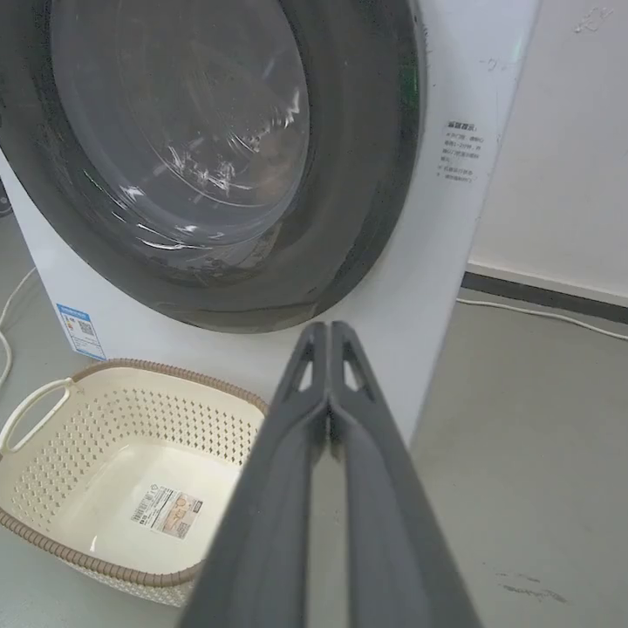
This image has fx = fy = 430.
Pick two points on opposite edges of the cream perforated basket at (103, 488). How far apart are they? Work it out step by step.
True size ≈ 25.3 cm
Opposite edges: (71, 566), (157, 364)
Size in pixels = √((157 − 71)² + (566 − 364)²) = 220 px
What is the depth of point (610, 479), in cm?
63.3
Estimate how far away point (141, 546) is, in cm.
53.1
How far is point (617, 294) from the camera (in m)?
0.887
